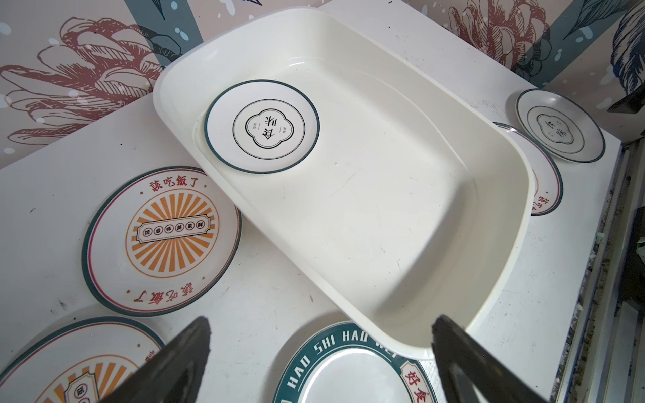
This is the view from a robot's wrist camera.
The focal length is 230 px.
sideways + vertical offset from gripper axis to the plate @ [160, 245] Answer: 20.2 centimetres left; 9.5 centimetres down.
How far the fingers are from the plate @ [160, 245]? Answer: 28.3 centimetres.
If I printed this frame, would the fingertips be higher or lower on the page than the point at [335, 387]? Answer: Higher.
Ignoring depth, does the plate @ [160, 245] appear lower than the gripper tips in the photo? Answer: No.
